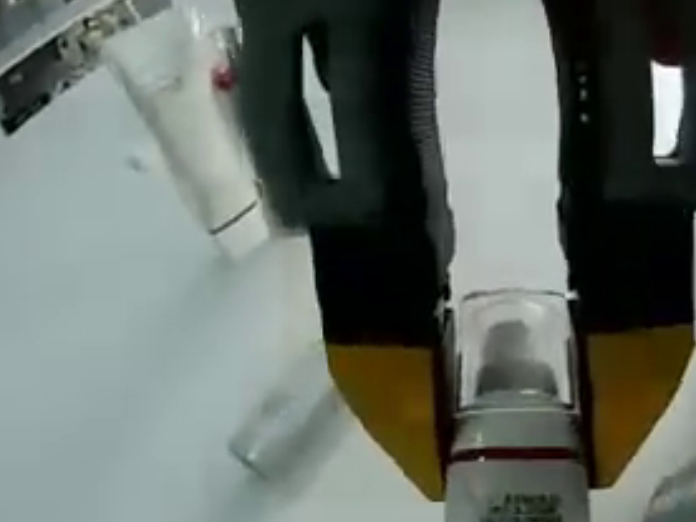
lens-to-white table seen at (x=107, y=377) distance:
35.1 cm
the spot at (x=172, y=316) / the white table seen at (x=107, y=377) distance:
6.6 cm
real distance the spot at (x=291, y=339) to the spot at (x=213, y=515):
11.6 cm
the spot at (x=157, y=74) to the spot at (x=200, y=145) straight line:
5.6 cm
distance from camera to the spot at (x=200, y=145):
33.0 cm
